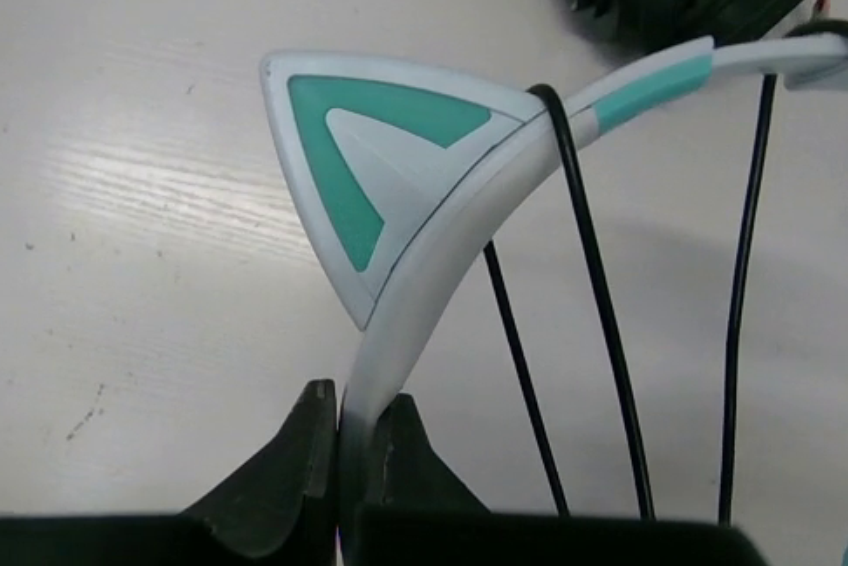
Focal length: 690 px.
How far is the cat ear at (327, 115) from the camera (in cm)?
12.2
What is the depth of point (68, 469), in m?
0.412
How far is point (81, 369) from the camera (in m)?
0.407
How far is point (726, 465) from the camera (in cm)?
42.9
